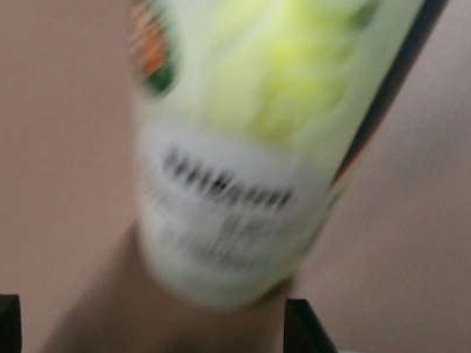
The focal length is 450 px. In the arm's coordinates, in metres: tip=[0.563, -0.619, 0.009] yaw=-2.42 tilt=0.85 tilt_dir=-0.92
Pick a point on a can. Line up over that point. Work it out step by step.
Can: pixel (271, 106)
Going straight down, the gripper lands at: (152, 336)
Offset right in the picture: about 0.025 m
Offset up in the picture: about 0.010 m
Picture right, in the arm's axes = (cos(yaw), sin(yaw)) = (cos(-2.42), sin(-2.42)) = (-0.751, -0.661)
Picture up, in the arm's axes = (-sin(yaw), cos(yaw)) = (0.661, -0.751)
Move = offset right * picture right + offset up * picture up = 0.025 * (-0.751, -0.661) + 0.010 * (0.661, -0.751) = (-0.012, -0.024) m
Target = tip + move = (0.563, -0.619) + (-0.012, -0.024) = (0.551, -0.643) m
Distance to move = sqrt((-0.012)^2 + (-0.024)^2) = 0.027 m
Lined up to begin with (within 0.02 m)? 0.027 >= 0.02, so no
